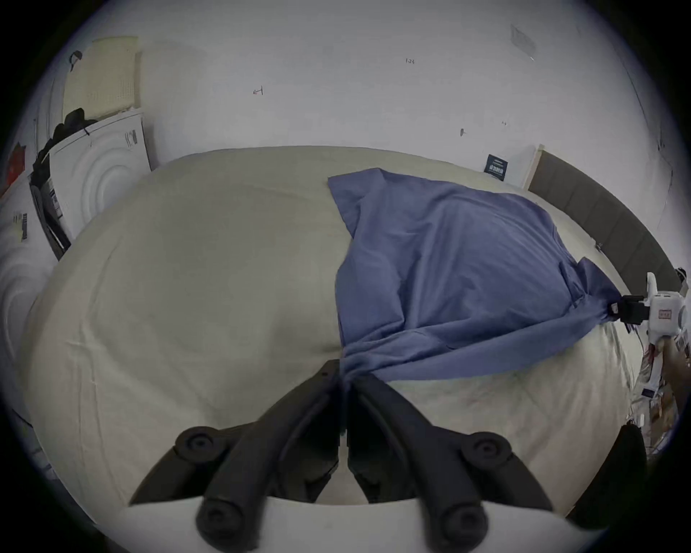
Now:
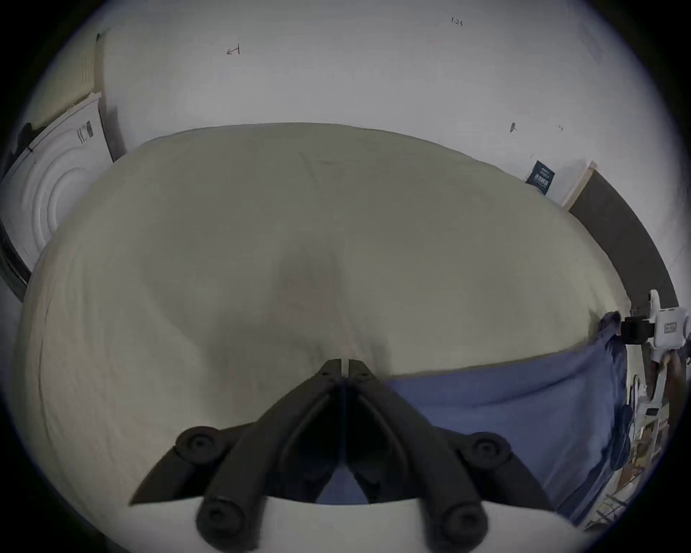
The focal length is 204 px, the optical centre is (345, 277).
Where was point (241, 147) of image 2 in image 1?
[278, 156]
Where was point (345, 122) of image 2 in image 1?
[340, 145]
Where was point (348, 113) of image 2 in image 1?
[341, 139]
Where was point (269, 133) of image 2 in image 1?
[292, 151]
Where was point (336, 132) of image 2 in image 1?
[336, 150]
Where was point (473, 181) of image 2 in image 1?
[428, 168]
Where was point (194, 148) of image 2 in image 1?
[241, 157]
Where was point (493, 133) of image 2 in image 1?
[447, 139]
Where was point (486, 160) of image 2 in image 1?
[445, 161]
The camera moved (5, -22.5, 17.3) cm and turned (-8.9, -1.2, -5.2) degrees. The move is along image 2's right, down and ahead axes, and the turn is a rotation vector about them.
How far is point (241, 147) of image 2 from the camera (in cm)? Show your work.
Same point in image 1: (278, 156)
Lens distortion: too large to triangulate
Depth ≈ 33.3 cm
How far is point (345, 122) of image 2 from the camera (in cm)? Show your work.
Same point in image 1: (340, 145)
Lens distortion: too large to triangulate
Depth ≈ 52.6 cm
